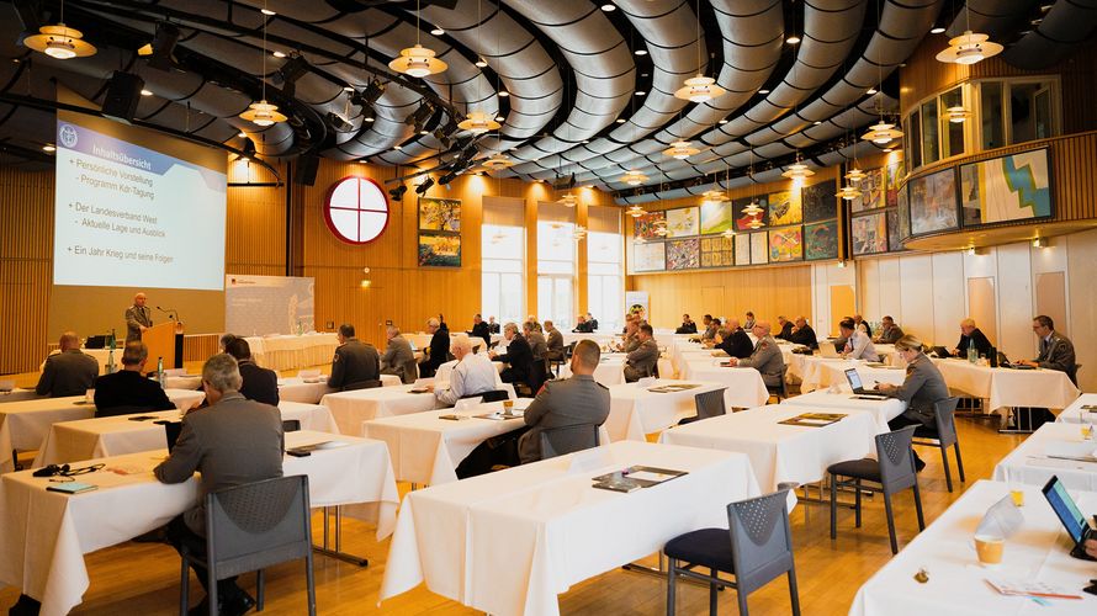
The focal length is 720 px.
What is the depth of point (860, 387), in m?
6.652
